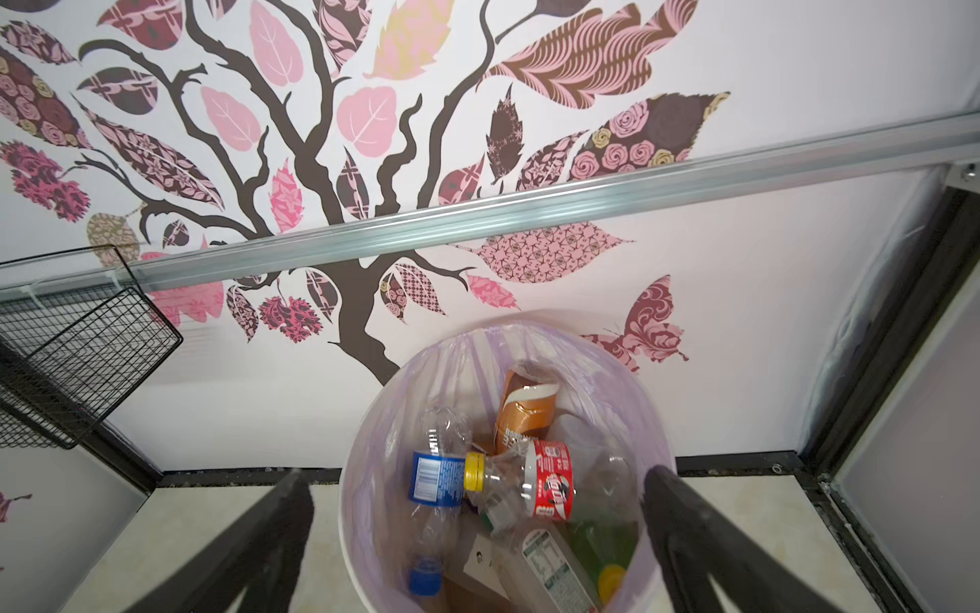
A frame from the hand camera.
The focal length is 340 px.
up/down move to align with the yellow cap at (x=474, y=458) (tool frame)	down 19 cm
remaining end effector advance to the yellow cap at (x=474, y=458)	16 cm
